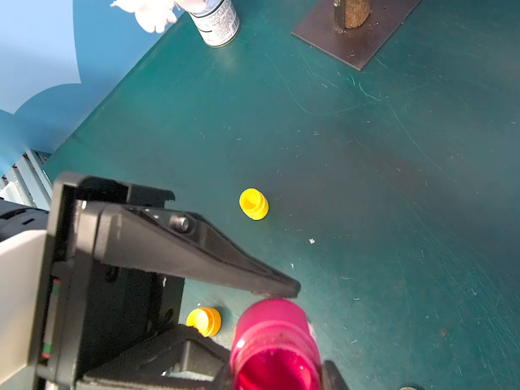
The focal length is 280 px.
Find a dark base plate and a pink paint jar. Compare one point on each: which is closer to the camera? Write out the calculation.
Dark base plate: pixel (353, 45), depth: about 43.3 cm
Pink paint jar: pixel (274, 352), depth: about 8.7 cm
Comparison: 8.7 < 43.3
Closer to the camera: pink paint jar
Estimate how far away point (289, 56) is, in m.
0.465
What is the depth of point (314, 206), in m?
0.381
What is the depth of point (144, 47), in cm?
57.1
